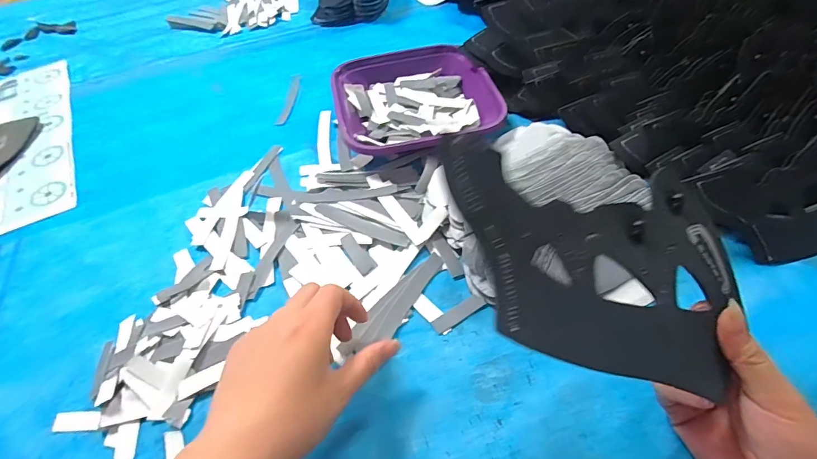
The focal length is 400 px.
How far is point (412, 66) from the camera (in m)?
0.453
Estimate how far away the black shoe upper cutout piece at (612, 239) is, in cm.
21.2
